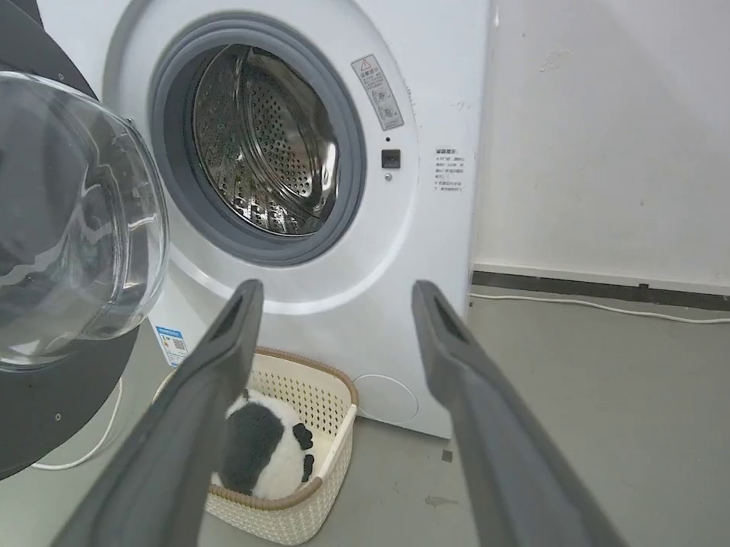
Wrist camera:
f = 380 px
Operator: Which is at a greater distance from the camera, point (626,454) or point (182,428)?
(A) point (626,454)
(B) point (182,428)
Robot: A
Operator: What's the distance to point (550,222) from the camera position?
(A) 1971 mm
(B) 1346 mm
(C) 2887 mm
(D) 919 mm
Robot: D
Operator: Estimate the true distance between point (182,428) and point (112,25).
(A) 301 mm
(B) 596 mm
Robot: B
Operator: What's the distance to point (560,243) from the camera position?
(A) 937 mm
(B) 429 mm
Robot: A
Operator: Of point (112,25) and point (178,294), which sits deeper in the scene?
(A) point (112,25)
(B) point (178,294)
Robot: B
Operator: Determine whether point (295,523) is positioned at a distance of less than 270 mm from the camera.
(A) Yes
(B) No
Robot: B
